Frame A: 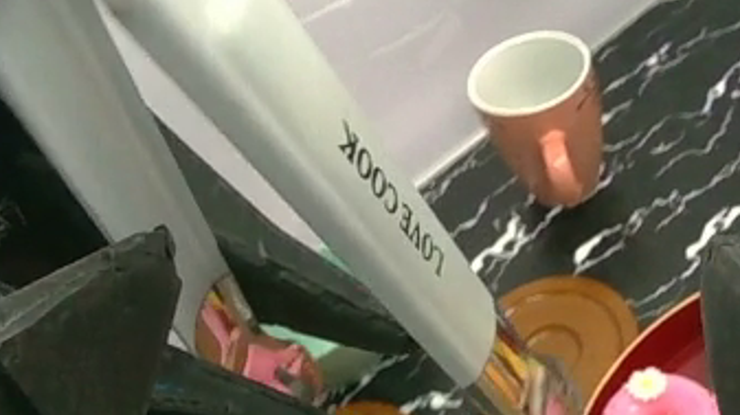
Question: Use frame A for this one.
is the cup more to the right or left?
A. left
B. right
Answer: B

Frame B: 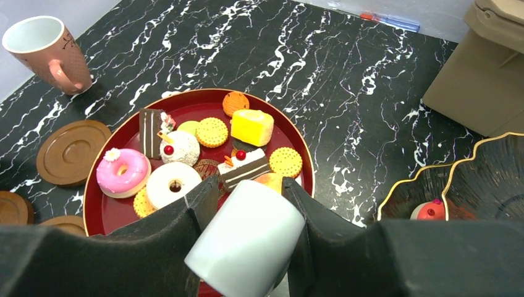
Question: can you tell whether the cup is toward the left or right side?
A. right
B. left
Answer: B

